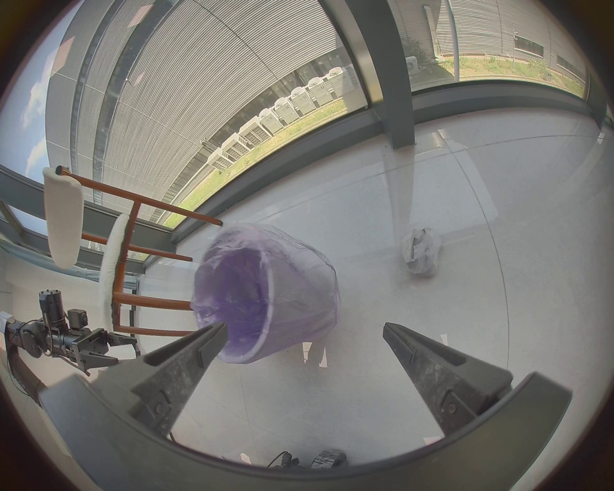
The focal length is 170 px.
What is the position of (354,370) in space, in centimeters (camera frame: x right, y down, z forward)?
(11.4, 29.4, 32.7)

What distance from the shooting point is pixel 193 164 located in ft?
1.805

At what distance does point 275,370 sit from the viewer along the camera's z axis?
42.8 centimetres

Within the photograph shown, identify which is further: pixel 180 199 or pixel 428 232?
pixel 180 199

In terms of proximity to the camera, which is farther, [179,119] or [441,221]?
[179,119]

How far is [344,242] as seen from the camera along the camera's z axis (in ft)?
1.358

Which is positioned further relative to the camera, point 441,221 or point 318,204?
point 318,204

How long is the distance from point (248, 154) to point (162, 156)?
13.70 inches

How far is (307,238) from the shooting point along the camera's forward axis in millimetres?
474

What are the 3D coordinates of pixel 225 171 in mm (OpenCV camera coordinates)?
(-338, -313, 623)

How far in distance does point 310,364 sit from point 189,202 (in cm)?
92.7

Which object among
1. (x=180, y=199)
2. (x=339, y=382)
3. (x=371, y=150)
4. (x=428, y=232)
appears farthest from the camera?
(x=180, y=199)

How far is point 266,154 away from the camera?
573 millimetres

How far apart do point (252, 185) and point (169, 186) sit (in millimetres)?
450

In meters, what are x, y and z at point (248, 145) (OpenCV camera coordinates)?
(-0.204, -0.359, 0.522)

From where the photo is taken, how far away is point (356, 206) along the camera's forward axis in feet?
1.368

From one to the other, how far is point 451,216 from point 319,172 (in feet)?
1.284

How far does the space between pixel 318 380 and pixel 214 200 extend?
2.726ft

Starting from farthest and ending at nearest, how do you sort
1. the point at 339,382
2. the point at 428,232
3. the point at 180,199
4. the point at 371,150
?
1. the point at 180,199
2. the point at 371,150
3. the point at 339,382
4. the point at 428,232

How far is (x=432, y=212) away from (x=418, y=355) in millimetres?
376

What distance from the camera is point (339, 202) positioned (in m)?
0.445

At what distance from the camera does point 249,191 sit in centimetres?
63.7

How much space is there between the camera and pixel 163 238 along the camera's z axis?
97.6 cm
